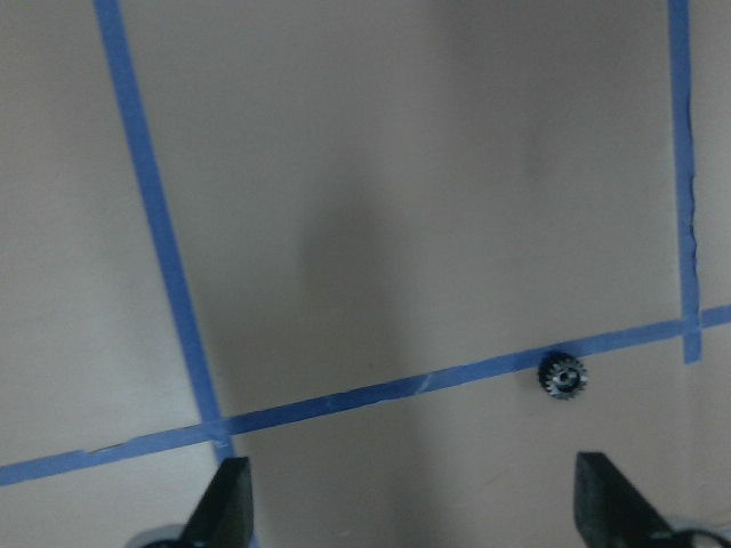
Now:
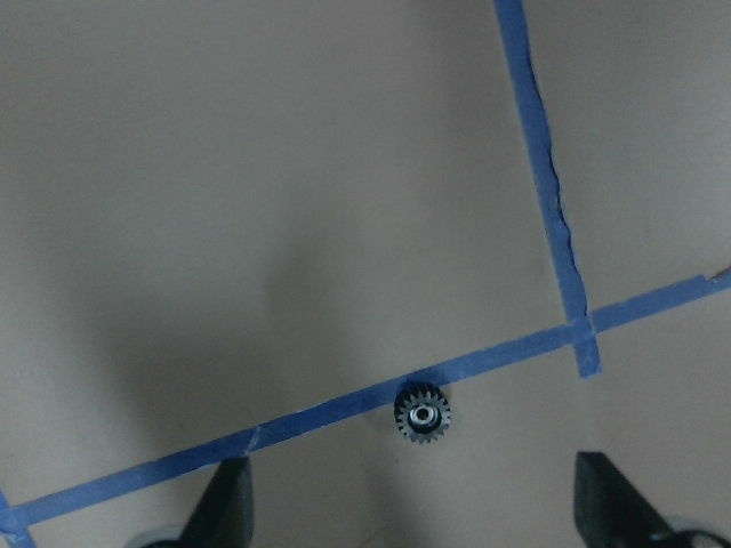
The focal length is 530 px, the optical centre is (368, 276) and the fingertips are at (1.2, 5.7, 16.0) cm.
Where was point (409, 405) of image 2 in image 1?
[557, 368]
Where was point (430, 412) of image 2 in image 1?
[570, 376]
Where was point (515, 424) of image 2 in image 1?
[630, 394]
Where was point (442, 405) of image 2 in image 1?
[582, 371]
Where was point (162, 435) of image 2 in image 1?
[353, 371]
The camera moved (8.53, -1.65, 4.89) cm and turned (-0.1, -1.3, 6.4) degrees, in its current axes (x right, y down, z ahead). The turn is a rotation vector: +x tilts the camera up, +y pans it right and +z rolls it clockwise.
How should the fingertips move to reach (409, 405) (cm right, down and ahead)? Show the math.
Same point in image 1: (557, 368)
Lens distortion: small
Corrected for the turn = (557, 368) rotated by (0.1, 1.3, -6.4) degrees = (580, 345)
Disparity in x = 580 − 409 = 171 px
Pixels from centre = 580 − 368 = 212 px
Depth = (focal length × move right − pixels from centre × move ahead) ÷ disparity = (530 × 8.53 − 212 × 4.89) ÷ 171 = (4520.9 − 1036.68) ÷ 171 = 3484.22 ÷ 171 = 20.4 cm
Right of the camera = (x − centre x) × depth ÷ focal length = (409 − 368) × 20.4 ÷ 530 = 1.6 cm
Down from the camera = (y − centre y) × depth ÷ focal length = (405 − 276) × 20.4 ÷ 530 = 5.0 cm
Offset = (right, down, depth) − fingertips = (1.6, 5.0, 20.4) − (1.2, 5.7, 16.0) = (0.4, -0.7, 4.4) cm
Would closing now pinch that exact spot? no
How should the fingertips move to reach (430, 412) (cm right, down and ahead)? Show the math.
Same point in image 1: (570, 376)
Lens distortion: small
Corrected for the turn = (570, 376) rotated by (0.1, 1.3, -6.4) degrees = (594, 352)
Disparity in x = 594 − 430 = 164 px
Pixels from centre = 594 − 368 = 226 px
Depth = (focal length × move right − pixels from centre × move ahead) ÷ disparity = (530 × 8.53 − 226 × 4.89) ÷ 164 = (4520.9 − 1105.14) ÷ 164 = 3415.76 ÷ 164 = 20.8 cm
Right of the camera = (x − centre x) × depth ÷ focal length = (430 − 368) × 20.8 ÷ 530 = 2.4 cm
Down from the camera = (y − centre y) × depth ÷ focal length = (412 − 276) × 20.8 ÷ 530 = 5.3 cm
Offset = (right, down, depth) − fingertips = (2.4, 5.3, 20.8) − (1.2, 5.7, 16.0) = (1.2, -0.4, 4.8) cm
Would closing now pinch that exact spot? no
